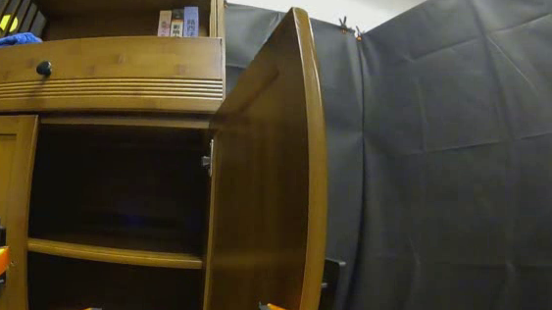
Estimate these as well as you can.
Operator: How far is point (x=186, y=284) from me, looking through this camera? (in centimetres) Just the number.
Robot: 75.7
Operator: Estimate the camera's range to point (x=241, y=132). (in centimetres) Just the number.
Robot: 28.8
Operator: Camera distance of point (x=98, y=224)? (in centimetres) Just the number.
Robot: 69.9
Operator: What is the distance between the camera and point (x=0, y=89)? (in centimetres) Just the number.
Robot: 36.1
Operator: distance camera point (x=418, y=238)
(in centimetres) Just the number.
Robot: 91.9
